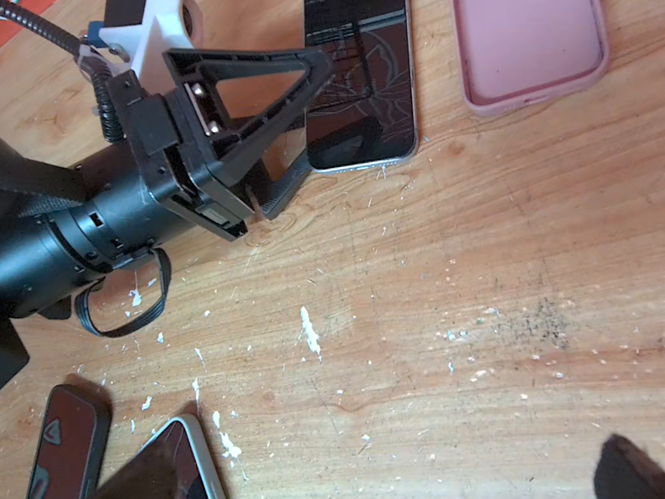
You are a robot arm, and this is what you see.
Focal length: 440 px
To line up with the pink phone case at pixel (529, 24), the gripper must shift right.
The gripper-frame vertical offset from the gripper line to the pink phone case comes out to 6.5 centimeters up.
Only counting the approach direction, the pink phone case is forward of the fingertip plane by 19.1 centimeters.
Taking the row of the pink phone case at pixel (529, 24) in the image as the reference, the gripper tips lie below it.
